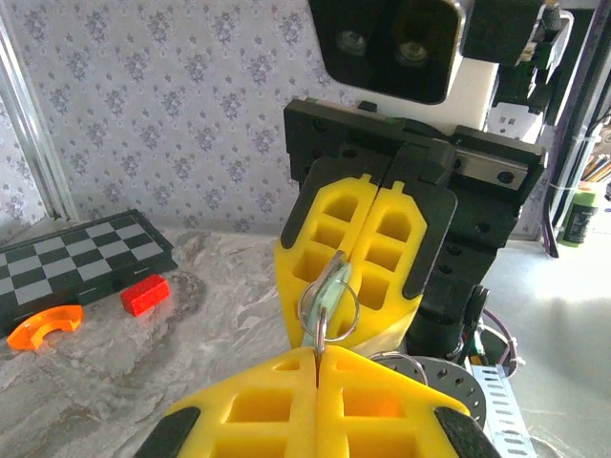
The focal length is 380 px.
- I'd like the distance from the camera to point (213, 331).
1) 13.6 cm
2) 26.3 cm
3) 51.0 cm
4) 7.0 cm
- 3
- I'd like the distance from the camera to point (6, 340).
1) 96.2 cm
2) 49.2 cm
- 2
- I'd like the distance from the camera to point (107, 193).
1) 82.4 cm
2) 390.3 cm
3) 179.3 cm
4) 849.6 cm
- 1
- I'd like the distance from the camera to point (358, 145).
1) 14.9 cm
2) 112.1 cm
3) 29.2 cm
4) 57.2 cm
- 1
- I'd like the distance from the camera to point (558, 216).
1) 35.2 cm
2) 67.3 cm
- 2
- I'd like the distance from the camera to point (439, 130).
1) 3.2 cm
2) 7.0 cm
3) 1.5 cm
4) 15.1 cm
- 4
